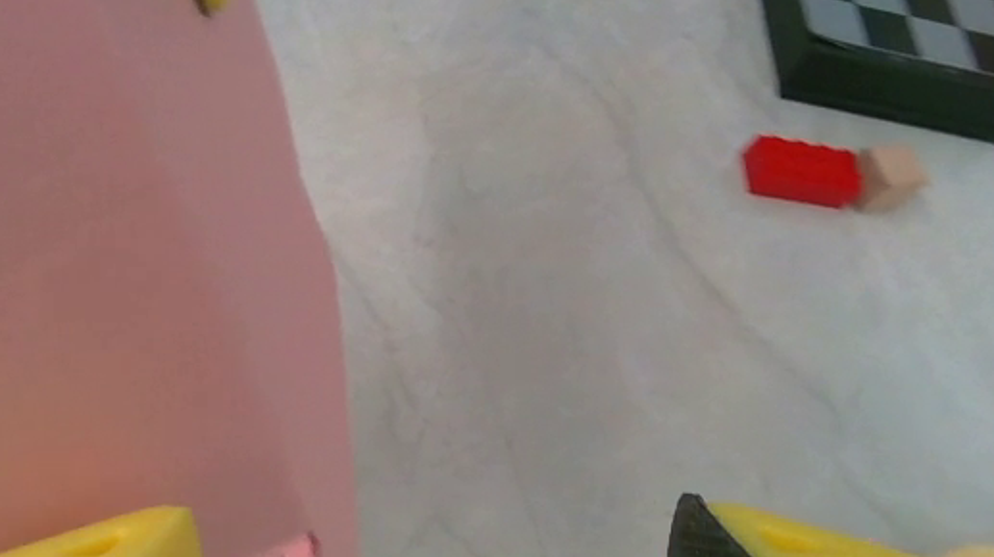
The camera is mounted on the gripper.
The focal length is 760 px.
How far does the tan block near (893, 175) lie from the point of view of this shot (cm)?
About 44.3 cm
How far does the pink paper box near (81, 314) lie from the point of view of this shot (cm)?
About 10.0 cm
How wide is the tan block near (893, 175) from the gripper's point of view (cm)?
About 3.7 cm
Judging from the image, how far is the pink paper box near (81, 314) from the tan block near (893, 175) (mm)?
About 473 mm
